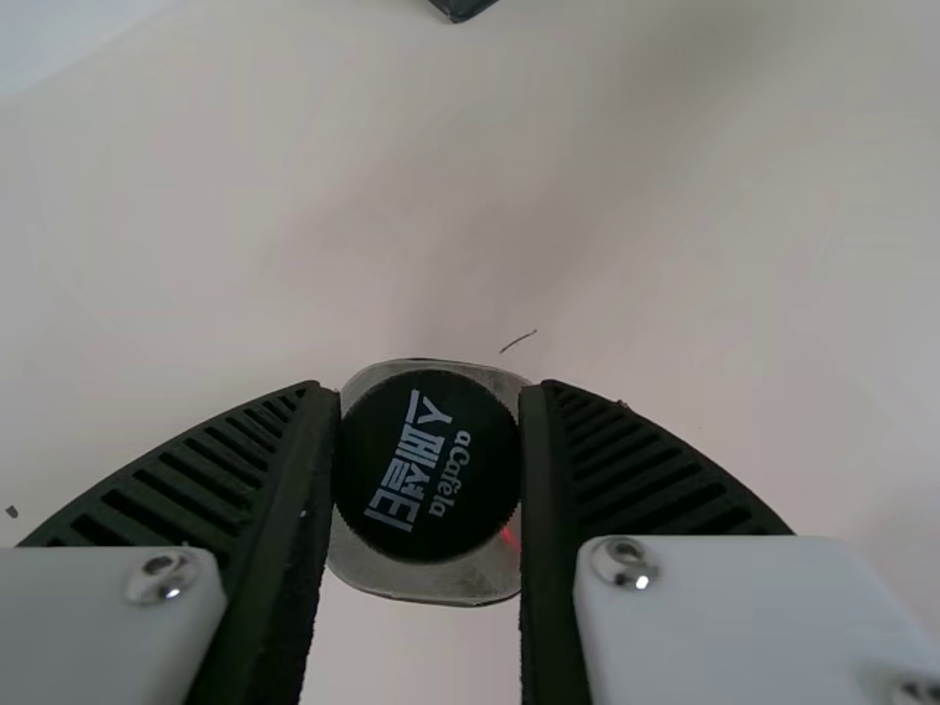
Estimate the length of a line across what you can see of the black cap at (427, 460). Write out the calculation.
Actual size ≈ 3.7 cm
Edge pixels: (427, 370), (427, 561)
Size in pixels = 561 − 370 = 191 px
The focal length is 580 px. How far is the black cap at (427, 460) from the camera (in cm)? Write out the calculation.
Depth = focal length × actual size / size in pixels = 580 × 3.7 / 191 = 11.2 cm
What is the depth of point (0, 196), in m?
0.319
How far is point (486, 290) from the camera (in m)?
0.304
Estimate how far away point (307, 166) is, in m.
0.328
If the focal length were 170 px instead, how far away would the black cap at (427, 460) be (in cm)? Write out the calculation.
Depth = focal length × actual size / size in pixels = 170 × 3.7 / 191 = 3.3 cm
